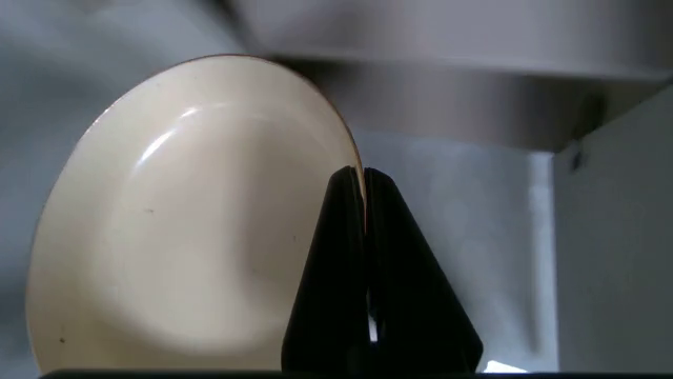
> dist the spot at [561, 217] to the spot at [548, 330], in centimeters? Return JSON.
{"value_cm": 25.4}
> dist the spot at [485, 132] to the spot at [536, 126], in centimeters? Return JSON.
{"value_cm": 7.7}
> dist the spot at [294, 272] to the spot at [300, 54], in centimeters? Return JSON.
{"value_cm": 31.1}
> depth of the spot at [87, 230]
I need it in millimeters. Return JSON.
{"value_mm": 159}
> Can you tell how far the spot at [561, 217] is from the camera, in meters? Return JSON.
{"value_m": 0.502}
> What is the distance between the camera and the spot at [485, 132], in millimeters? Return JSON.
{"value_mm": 581}
